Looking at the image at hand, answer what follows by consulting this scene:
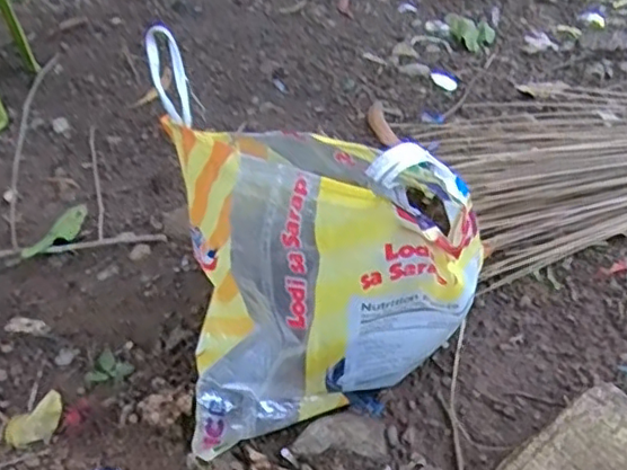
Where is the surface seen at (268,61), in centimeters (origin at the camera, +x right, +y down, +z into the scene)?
(-7.8, -30.3, 120.9)

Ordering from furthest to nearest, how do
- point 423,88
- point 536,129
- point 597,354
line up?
point 423,88
point 536,129
point 597,354

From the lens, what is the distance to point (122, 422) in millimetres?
725

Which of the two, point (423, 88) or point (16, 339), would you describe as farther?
point (423, 88)

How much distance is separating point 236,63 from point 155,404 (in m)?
0.681

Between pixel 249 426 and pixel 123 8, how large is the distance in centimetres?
101.7

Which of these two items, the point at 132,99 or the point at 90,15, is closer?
the point at 132,99

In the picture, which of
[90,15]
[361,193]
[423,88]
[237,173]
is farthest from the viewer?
[90,15]

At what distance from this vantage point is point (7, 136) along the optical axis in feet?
3.662

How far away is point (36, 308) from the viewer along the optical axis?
86.3 centimetres

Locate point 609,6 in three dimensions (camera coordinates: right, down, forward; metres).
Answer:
(0.573, -0.443, 1.340)

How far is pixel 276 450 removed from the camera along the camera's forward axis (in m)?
0.699

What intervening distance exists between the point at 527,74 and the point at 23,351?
0.866 m

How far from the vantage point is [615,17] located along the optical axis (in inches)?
50.75

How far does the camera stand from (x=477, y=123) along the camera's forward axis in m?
1.020

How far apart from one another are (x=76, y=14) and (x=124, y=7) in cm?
9.8

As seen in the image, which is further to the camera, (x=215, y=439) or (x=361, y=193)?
(x=215, y=439)

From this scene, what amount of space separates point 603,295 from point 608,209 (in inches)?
5.32

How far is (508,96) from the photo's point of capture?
3.568ft

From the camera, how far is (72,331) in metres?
0.829

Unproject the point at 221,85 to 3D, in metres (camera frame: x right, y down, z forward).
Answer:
(-0.155, -0.254, 1.170)

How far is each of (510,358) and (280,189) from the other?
345mm

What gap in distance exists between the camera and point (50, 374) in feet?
2.592
